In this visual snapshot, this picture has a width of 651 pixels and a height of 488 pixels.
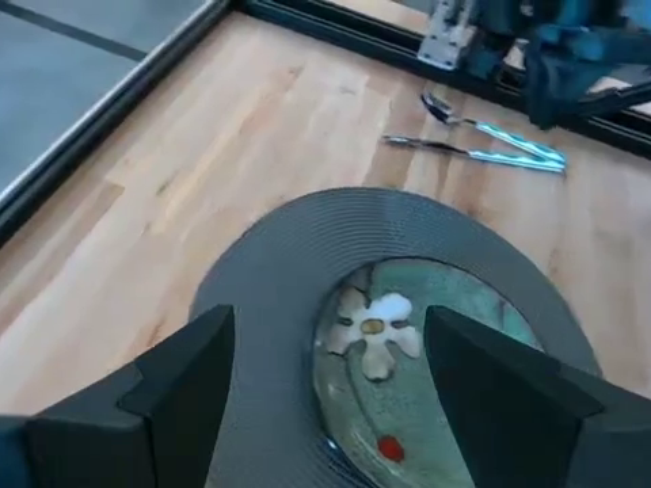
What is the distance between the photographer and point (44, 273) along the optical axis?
1.186ft

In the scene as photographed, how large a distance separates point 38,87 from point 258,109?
1.459 meters

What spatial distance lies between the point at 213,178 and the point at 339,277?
171mm

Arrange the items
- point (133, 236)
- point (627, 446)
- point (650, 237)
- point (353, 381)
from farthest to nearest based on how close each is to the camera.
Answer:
point (650, 237) → point (133, 236) → point (353, 381) → point (627, 446)

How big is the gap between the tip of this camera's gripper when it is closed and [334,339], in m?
0.265

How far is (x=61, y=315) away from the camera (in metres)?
0.345

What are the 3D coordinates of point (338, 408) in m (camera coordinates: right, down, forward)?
(0.009, 0.127, 0.338)

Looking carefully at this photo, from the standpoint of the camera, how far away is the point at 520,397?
0.234 feet

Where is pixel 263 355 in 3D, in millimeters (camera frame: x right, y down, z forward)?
(-52, 93, 362)

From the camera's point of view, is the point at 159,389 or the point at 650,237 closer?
the point at 159,389

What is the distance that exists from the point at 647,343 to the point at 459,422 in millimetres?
472

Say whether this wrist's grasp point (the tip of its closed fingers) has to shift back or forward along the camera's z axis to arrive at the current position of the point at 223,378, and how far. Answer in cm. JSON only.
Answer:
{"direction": "back", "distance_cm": 1.8}

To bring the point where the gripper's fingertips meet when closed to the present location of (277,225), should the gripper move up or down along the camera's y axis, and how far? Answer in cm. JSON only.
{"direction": "up", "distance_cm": 3.8}

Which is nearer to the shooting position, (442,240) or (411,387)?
(411,387)

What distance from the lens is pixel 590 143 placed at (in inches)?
24.93

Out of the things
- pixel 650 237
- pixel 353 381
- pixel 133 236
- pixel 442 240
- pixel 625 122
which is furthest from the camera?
pixel 625 122

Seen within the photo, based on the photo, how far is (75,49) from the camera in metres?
1.686

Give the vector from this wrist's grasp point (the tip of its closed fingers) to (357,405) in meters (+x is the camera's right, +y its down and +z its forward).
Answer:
(0.024, 0.107, 0.236)

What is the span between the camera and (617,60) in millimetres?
360

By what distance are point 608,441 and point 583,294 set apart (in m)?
0.482

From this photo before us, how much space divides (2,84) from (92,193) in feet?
5.070

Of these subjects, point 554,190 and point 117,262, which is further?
point 554,190

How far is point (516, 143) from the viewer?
23.30 inches

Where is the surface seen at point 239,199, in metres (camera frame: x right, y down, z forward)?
(-0.090, -0.046, 0.452)

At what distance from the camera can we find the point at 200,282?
1.276 ft

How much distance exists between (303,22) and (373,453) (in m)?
0.575

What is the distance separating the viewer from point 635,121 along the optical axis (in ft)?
2.155
